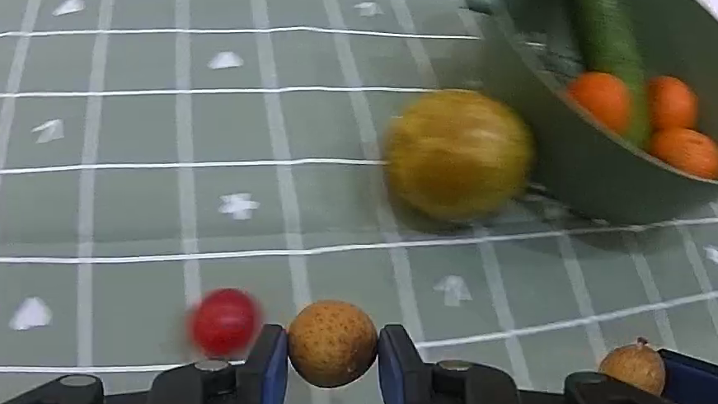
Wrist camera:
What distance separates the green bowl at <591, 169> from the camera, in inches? Close to 10.9 inches.
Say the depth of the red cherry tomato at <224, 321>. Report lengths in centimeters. It's about 23.7 centimeters away.
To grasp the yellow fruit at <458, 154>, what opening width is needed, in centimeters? Best guess: 7.0 centimeters.
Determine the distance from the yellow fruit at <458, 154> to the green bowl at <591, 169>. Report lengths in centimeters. Somewhere around 7.0 centimeters.
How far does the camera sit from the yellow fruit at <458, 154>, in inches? Roughly 10.4 inches from the viewpoint.
